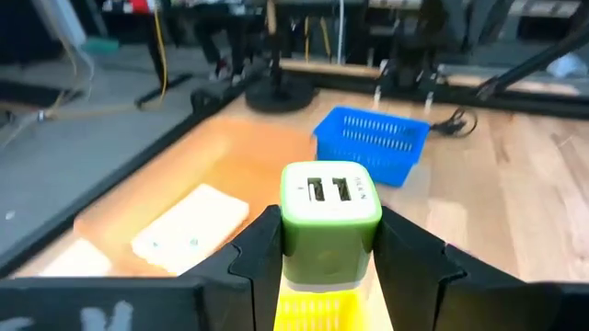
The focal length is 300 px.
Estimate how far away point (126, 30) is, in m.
4.166
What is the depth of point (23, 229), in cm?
158.3
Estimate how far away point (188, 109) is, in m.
2.636
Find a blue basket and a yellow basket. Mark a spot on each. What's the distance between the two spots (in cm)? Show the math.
Blue basket: at (375, 139), depth ≈ 49.9 cm
Yellow basket: at (309, 312), depth ≈ 25.8 cm
Offset in the image plane ≈ 21.1 cm
Depth offset = 49.9 - 25.8 = 24.1 cm
Total distance = √(offset in the image plane² + depth offset²) = √(21.1² + 24.1²) = 32.0 cm
